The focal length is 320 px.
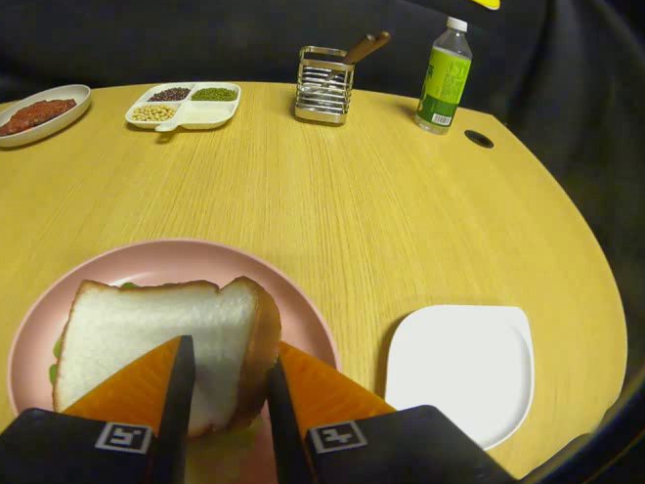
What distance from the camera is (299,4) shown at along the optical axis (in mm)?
420

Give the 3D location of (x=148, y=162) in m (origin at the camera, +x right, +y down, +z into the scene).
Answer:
(-0.187, -0.100, 0.303)

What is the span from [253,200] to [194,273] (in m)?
0.11

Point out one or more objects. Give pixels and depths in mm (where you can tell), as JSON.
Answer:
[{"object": "white bread slice", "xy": [145, 326]}, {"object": "green-labelled bottle", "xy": [445, 77], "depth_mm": 382}, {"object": "white square tray", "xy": [457, 366], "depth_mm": 204}, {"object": "wooden handle", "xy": [365, 45], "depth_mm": 292}, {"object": "pink plate", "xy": [185, 253], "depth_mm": 209}]

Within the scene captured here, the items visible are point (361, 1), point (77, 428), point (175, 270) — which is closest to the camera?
point (77, 428)

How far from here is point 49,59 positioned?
364 millimetres

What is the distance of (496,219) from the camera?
0.34 meters

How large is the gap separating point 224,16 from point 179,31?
0.09 metres

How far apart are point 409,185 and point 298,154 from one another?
13.3 centimetres

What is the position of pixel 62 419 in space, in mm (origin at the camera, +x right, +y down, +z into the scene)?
(-65, 60, 52)

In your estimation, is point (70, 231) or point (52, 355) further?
point (70, 231)

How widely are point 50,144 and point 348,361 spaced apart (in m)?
0.47

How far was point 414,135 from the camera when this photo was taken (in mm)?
438

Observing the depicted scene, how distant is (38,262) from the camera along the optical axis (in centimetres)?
19.1

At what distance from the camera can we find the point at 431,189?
349 millimetres

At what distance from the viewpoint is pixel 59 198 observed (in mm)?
242

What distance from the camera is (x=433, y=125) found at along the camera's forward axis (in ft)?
1.47

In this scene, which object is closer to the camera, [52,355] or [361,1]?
[52,355]
